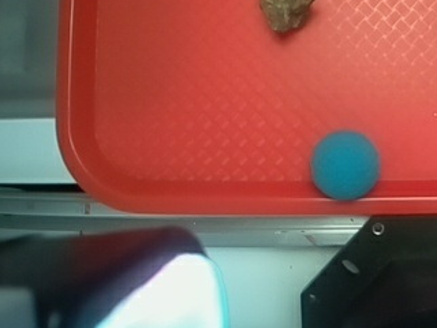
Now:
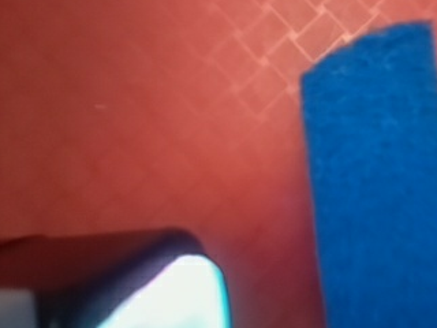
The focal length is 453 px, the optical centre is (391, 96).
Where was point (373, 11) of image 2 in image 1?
out of view
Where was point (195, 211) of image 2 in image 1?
out of view
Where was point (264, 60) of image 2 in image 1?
out of view
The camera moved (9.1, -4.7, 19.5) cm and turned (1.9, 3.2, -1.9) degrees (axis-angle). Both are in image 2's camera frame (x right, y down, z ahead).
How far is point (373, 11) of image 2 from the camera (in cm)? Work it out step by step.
In image 1: out of view, so can't triangulate
Depth by eye ≈ 9.2 cm
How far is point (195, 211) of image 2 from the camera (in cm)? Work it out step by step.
In image 1: out of view, so can't triangulate
Depth by eye ≈ 8.5 cm
